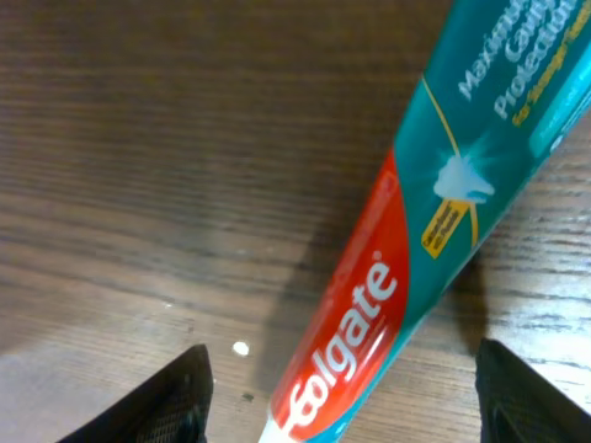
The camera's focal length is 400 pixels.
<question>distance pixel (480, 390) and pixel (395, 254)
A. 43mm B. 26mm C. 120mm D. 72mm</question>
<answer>A</answer>
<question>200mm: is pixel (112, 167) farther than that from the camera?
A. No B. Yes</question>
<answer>A</answer>
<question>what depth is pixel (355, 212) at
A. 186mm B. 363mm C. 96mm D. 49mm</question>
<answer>C</answer>
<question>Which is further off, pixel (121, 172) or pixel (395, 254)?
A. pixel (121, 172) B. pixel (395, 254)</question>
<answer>A</answer>
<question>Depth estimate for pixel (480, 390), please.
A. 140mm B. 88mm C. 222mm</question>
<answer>B</answer>
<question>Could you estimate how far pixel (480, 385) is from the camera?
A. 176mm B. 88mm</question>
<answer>B</answer>
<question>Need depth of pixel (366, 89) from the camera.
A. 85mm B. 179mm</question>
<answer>A</answer>
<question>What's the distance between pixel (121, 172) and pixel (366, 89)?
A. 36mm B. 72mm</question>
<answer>B</answer>
